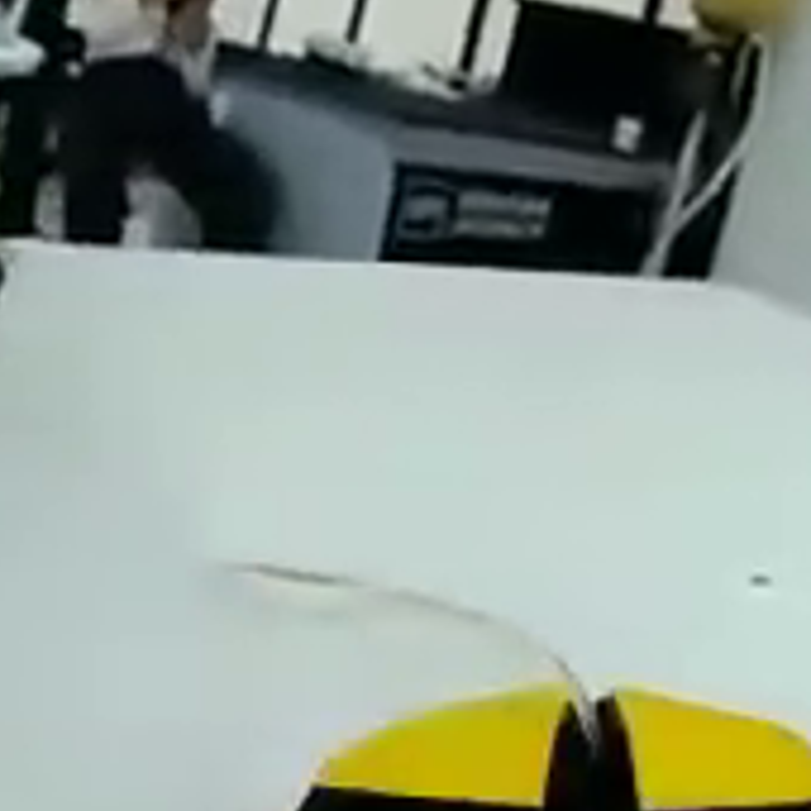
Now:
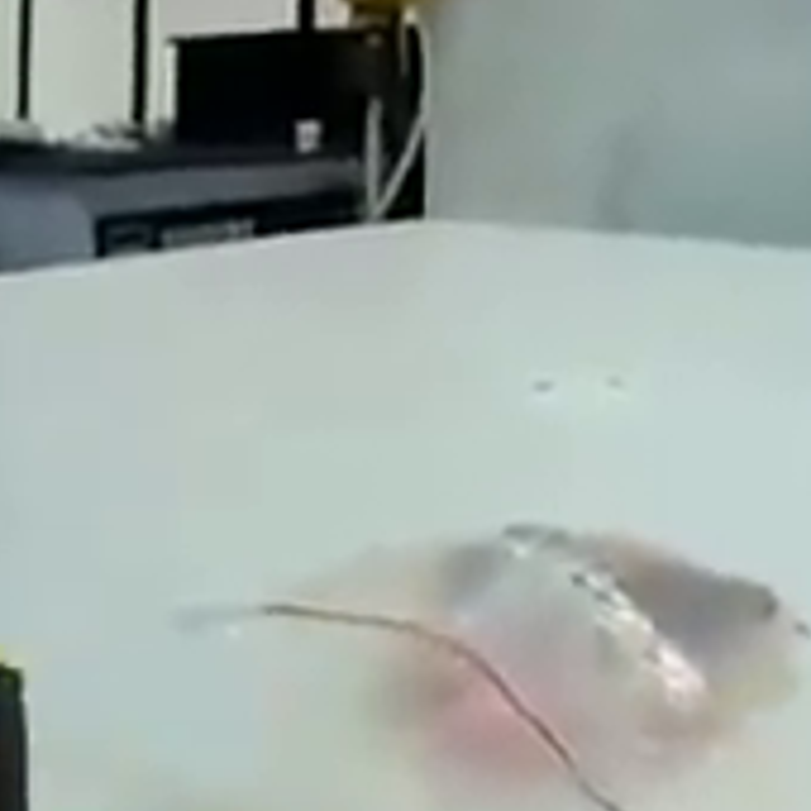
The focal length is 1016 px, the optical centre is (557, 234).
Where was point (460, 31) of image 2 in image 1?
[798, 70]
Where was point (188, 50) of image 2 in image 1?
[529, 11]
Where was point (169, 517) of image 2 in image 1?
[365, 638]
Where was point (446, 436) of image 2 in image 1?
[649, 607]
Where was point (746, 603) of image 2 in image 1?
out of view
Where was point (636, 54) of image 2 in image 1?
out of view
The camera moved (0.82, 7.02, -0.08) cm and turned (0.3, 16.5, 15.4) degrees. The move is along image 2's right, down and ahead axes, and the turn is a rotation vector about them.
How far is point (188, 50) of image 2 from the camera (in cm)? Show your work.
Same point in image 1: (529, 11)
Lens distortion: too large to triangulate
Depth by eye ≈ 369.8 cm
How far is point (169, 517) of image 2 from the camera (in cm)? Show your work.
Same point in image 1: (365, 638)
Lens distortion: too large to triangulate
Depth by eye ≈ 27.9 cm
